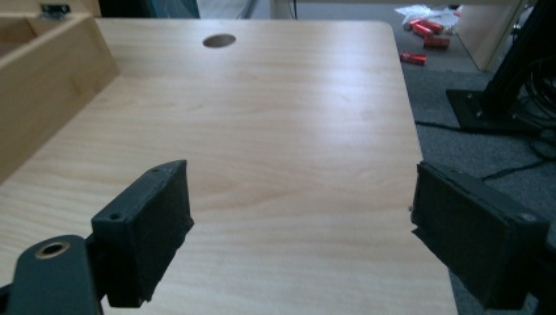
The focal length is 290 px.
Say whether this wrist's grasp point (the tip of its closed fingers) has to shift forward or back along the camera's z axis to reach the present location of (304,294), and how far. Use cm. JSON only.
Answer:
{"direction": "forward", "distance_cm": 5.5}

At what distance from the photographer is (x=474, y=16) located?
1658mm

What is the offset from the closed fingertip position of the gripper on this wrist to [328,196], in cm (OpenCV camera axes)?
(3.0, 2.3, 10.2)

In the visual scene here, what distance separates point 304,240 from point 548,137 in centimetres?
158.1

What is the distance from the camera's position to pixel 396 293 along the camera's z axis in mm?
165

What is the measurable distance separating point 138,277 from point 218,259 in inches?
4.89

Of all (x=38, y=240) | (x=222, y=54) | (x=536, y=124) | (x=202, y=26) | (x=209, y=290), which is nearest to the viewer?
(x=209, y=290)

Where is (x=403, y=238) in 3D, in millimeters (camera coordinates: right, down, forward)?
(83, 54, 188)

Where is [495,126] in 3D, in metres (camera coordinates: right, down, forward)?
(0.970, -0.136, 1.260)

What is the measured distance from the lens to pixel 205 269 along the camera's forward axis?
0.593 ft

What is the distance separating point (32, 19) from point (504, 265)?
45.7cm

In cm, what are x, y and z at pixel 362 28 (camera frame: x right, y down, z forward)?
(12.6, -19.1, 42.1)

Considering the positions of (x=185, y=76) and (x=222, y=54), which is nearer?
(x=185, y=76)

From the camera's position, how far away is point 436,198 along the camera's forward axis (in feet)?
0.281

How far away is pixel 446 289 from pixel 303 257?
0.085 m

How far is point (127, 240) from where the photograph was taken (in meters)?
0.064

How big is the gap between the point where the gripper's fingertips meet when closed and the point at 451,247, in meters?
0.055

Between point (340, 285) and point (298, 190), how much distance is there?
0.245ft

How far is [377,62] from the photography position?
0.349 metres

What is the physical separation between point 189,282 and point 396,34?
213.4cm

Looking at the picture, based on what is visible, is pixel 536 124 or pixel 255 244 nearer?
pixel 255 244

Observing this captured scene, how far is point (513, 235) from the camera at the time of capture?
0.207 feet

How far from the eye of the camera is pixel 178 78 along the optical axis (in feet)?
1.155

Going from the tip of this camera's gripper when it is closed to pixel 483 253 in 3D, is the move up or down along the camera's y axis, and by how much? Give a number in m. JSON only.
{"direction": "down", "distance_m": 0.018}

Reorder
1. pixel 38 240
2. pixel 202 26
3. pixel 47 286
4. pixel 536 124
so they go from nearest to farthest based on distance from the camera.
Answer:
pixel 47 286, pixel 38 240, pixel 202 26, pixel 536 124

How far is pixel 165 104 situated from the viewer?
0.314 metres

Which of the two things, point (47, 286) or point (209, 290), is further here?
point (209, 290)
